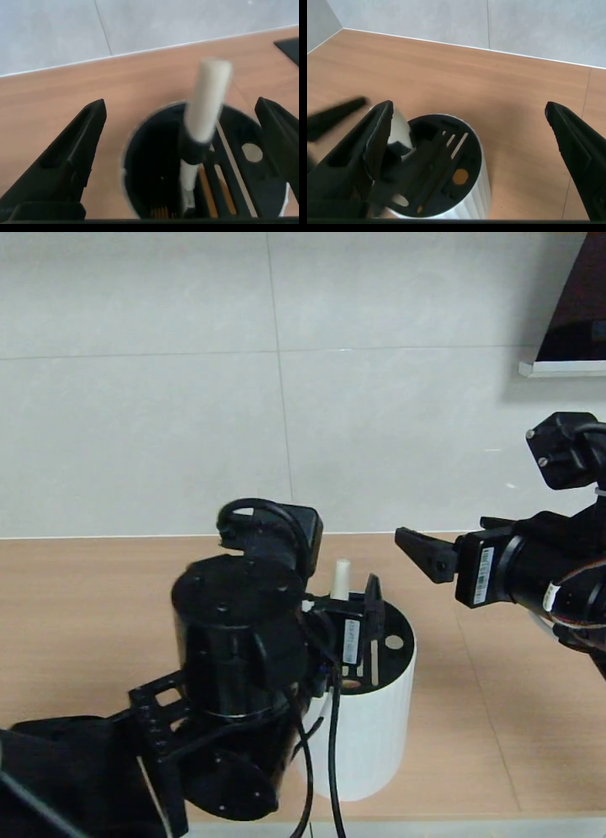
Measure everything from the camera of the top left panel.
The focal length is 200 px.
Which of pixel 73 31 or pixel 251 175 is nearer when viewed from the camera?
pixel 251 175

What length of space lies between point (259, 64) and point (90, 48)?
54.2 cm

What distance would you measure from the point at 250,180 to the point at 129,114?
36.8 centimetres

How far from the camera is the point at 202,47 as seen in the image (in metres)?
0.674

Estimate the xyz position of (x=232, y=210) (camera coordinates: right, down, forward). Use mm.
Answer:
(65, 77, 152)

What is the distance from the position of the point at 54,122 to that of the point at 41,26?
0.302 metres

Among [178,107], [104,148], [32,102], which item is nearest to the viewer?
[178,107]

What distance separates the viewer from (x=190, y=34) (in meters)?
0.687

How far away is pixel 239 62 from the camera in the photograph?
611mm

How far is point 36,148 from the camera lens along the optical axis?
1.506 feet

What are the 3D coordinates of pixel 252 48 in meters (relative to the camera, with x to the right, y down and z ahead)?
(0.350, -0.217, 0.656)

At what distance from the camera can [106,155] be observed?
428 millimetres

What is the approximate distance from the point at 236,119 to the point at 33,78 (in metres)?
0.620

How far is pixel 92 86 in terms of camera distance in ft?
1.926

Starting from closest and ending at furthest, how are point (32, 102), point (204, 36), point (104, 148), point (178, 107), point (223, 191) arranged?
point (223, 191)
point (178, 107)
point (104, 148)
point (32, 102)
point (204, 36)

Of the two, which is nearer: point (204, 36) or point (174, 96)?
point (174, 96)

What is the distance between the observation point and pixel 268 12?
668 mm

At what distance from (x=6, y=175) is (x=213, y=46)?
0.666 meters

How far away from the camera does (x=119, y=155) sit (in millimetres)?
427

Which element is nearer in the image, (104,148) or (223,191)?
(223,191)

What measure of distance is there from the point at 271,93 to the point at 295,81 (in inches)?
3.77

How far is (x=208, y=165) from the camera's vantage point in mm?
173

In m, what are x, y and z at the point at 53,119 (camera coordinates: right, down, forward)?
(-0.232, 0.019, 0.511)
